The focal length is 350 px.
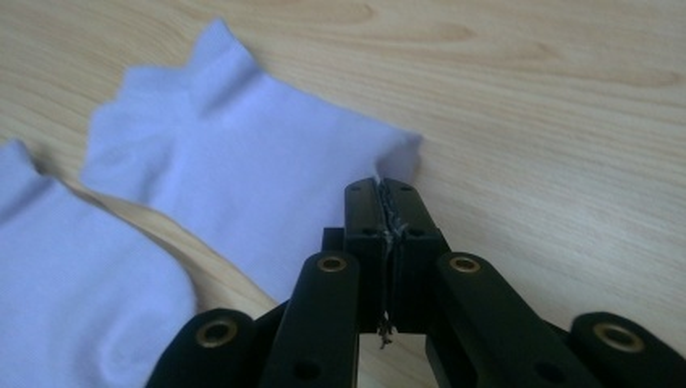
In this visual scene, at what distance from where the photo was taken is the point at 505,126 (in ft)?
0.48

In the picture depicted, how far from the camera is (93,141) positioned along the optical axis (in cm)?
17.9

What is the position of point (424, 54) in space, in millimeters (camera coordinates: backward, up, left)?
(-165, 66, -39)

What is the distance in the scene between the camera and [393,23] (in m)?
0.17

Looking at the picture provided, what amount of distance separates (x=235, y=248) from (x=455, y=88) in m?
0.12

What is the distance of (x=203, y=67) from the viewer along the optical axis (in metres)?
0.18

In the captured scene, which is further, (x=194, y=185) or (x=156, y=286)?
(x=194, y=185)

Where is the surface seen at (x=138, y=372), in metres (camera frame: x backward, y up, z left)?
(-0.132, -0.068, 0.077)

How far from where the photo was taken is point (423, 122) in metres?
0.15

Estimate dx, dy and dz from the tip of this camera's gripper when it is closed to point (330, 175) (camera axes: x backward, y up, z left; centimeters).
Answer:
(-3.3, 1.4, 1.4)

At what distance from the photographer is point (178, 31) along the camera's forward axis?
7.70 inches

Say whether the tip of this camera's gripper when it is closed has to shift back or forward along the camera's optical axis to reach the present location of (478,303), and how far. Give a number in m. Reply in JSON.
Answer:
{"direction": "back", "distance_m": 0.053}

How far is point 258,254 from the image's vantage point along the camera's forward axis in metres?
0.15

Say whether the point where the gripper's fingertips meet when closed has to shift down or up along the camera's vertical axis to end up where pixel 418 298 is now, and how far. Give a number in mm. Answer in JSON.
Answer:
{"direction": "down", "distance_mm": 17}

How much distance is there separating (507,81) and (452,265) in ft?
0.38

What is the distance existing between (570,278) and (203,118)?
17.1 cm

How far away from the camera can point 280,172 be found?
0.514ft

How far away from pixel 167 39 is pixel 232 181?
10.1 centimetres

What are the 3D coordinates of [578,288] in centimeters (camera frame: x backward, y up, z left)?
(-12.3, -3.3, -8.3)

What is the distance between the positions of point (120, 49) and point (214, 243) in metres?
0.14

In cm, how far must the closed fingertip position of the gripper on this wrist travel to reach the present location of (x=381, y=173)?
2.8

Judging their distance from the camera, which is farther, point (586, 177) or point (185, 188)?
point (185, 188)

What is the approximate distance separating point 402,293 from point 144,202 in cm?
13.6

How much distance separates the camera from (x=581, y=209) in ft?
0.43
